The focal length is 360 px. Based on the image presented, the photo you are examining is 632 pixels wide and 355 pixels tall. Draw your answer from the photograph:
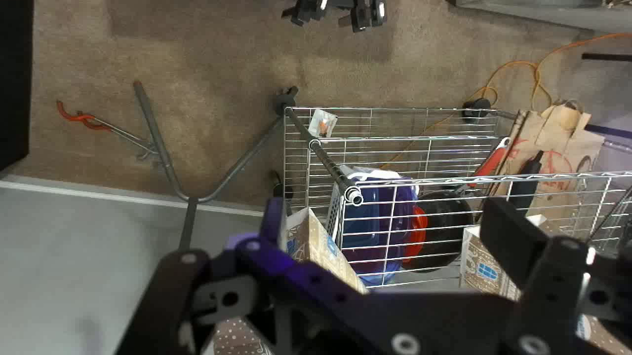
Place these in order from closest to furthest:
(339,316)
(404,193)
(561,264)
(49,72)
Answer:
1. (339,316)
2. (561,264)
3. (404,193)
4. (49,72)

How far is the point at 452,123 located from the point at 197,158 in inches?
46.54

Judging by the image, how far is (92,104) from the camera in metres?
1.375

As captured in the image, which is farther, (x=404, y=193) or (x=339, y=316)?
(x=404, y=193)

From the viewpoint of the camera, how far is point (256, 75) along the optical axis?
1460 mm

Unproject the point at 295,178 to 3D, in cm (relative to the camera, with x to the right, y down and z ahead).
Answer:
(-10.4, 0.0, 159.3)

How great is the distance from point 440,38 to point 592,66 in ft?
2.933

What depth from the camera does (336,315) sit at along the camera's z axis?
80mm

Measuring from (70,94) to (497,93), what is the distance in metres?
1.845

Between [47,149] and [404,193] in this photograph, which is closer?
[404,193]

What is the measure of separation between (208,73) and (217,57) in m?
0.074

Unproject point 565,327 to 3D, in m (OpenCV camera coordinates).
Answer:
(0.050, 0.030, 0.074)

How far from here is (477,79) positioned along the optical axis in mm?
1704

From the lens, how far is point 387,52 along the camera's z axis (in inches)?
61.34

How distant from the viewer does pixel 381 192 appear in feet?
2.636

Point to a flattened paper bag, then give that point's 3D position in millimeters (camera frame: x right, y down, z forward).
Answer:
(548, 148), at (661, -88, 1045)

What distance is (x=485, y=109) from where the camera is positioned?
172.2 centimetres

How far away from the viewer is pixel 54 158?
4.633ft
